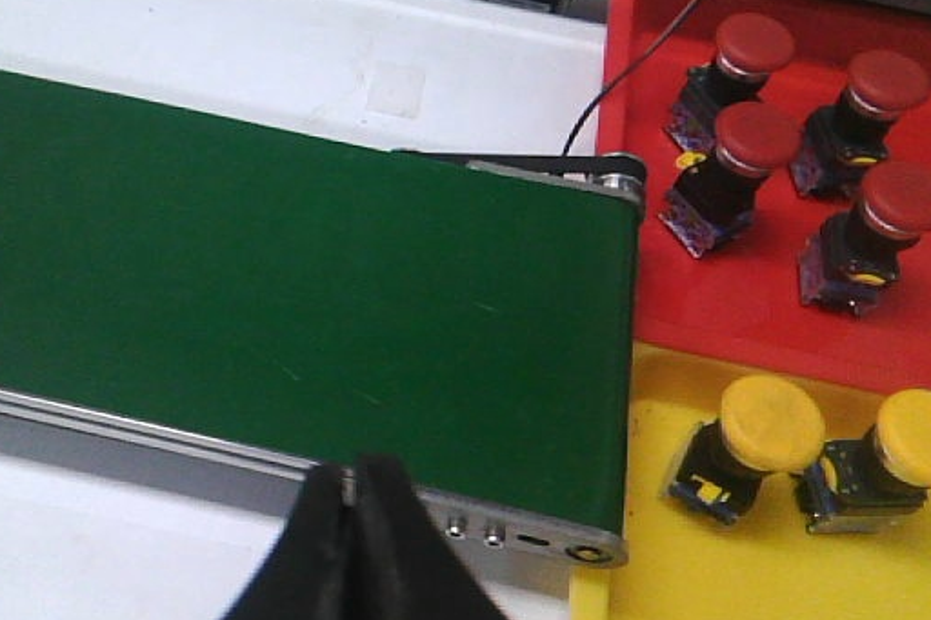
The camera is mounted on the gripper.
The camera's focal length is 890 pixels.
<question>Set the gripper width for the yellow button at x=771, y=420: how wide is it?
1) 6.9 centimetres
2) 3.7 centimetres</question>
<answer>2) 3.7 centimetres</answer>
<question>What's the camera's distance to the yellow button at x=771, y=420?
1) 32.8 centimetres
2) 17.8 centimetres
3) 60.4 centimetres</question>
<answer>1) 32.8 centimetres</answer>
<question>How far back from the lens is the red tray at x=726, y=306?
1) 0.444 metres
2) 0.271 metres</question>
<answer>1) 0.444 metres</answer>
